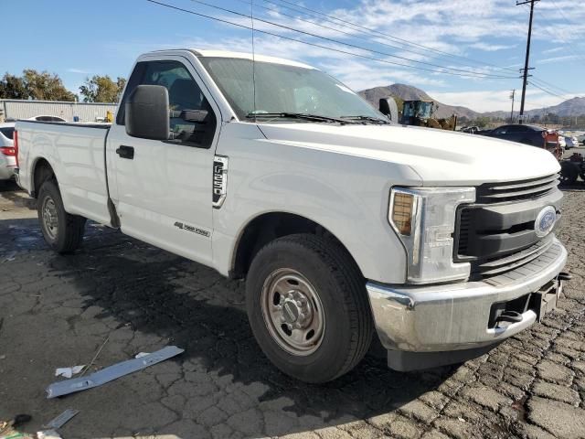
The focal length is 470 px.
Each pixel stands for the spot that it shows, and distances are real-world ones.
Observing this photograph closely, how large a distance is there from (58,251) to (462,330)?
4821mm

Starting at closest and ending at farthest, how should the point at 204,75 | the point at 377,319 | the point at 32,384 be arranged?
the point at 377,319 → the point at 32,384 → the point at 204,75

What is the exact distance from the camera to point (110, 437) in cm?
238

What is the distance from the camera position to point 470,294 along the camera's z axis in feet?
7.54

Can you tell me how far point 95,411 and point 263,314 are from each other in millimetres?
1075

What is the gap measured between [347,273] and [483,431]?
1.08 m

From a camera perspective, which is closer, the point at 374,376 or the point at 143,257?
the point at 374,376

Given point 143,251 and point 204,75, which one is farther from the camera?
point 143,251

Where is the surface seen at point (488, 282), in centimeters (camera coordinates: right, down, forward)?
(101, 32, 242)

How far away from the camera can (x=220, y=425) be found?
97.7 inches

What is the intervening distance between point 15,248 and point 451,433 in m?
5.60

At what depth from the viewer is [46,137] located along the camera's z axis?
525 centimetres

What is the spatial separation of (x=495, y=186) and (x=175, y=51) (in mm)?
2660

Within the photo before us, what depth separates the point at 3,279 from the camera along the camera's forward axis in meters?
4.72

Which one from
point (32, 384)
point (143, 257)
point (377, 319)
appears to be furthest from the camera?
point (143, 257)

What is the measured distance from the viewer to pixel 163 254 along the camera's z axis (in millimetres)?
5613

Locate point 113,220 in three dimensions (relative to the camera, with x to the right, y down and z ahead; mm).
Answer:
(-1647, 13, 4340)

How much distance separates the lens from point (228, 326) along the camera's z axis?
3.71 metres

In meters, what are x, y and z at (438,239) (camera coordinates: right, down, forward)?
(0.70, 0.09, 2.27)

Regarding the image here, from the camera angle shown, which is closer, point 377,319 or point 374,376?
point 377,319

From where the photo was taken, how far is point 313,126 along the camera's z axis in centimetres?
306

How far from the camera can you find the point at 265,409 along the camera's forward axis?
2.63 m

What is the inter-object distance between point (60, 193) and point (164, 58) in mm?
2258
